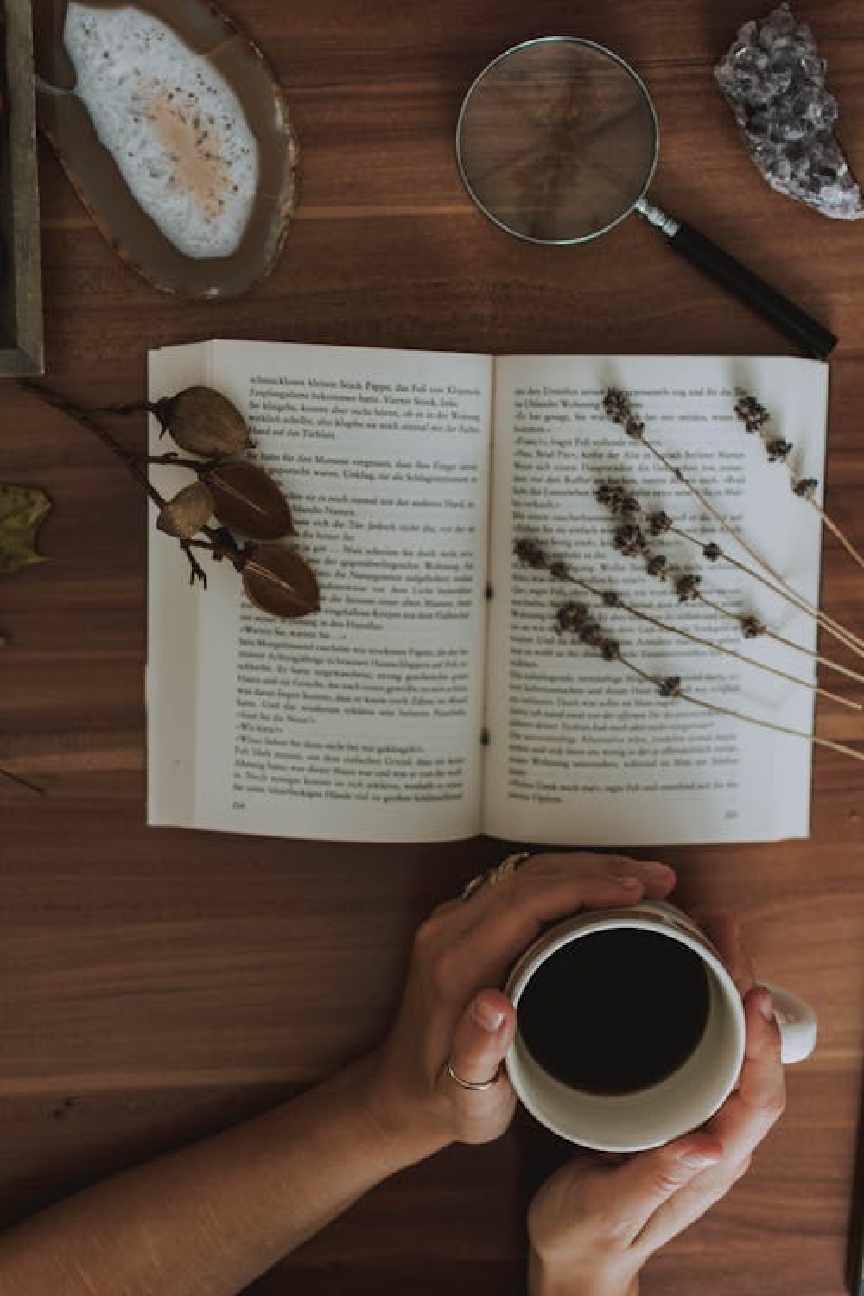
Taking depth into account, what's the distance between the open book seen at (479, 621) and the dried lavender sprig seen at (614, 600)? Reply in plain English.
~0.054m
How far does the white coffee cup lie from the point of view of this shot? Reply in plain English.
0.637m, roughly.
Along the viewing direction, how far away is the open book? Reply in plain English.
The open book sits about 0.720m away.
